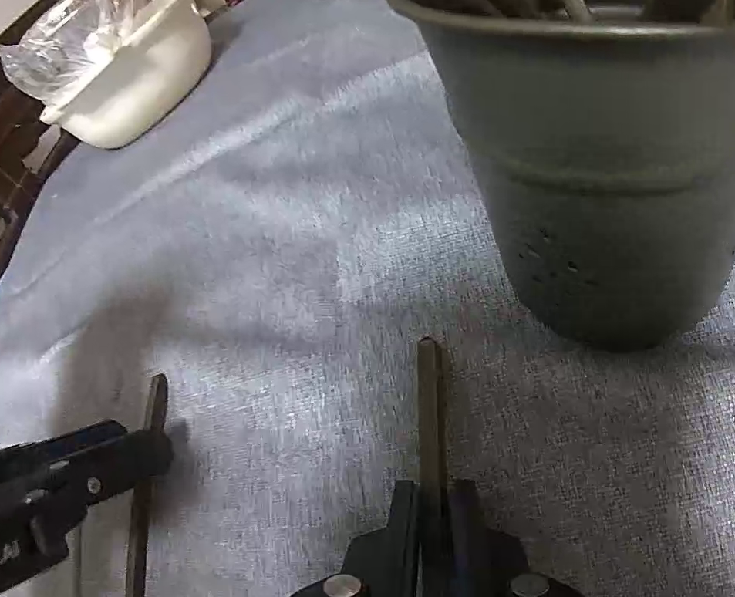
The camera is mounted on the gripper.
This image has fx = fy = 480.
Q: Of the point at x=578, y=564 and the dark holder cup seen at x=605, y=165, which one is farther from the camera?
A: That would be the point at x=578, y=564.
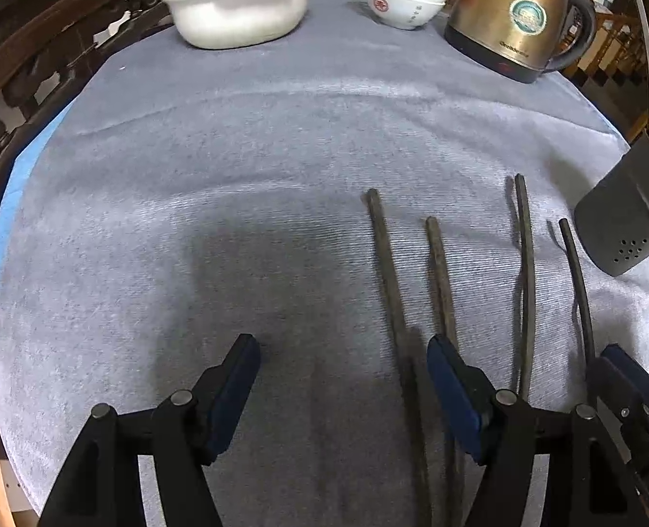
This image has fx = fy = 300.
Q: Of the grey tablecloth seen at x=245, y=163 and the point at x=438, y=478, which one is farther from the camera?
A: That would be the grey tablecloth seen at x=245, y=163.
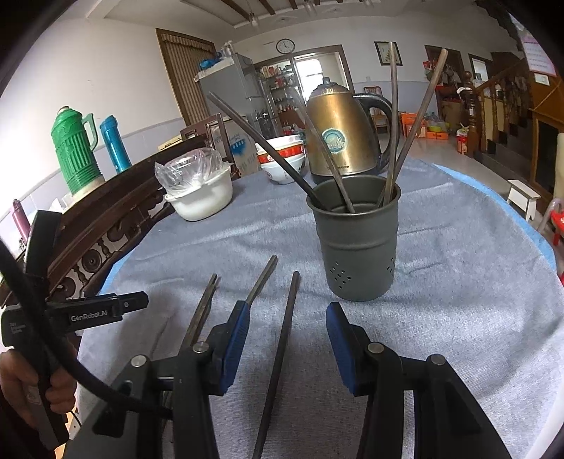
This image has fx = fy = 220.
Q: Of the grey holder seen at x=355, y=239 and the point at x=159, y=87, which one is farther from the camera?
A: That would be the point at x=159, y=87.
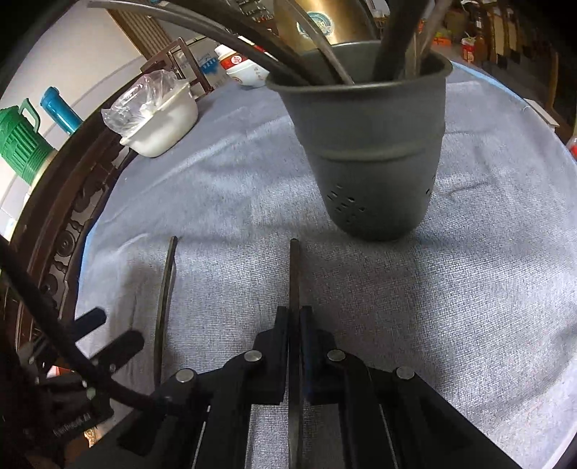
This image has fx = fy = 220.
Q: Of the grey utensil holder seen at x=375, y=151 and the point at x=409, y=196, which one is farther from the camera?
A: That would be the point at x=409, y=196.
